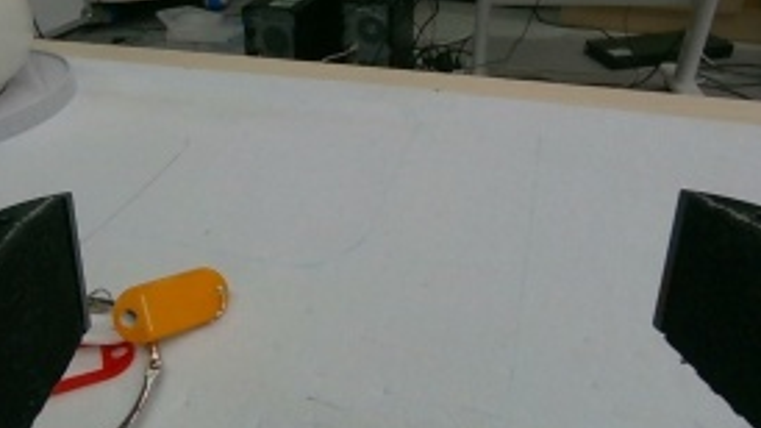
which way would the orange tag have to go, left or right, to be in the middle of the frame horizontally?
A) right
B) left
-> A
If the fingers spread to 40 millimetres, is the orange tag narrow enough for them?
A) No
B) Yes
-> B
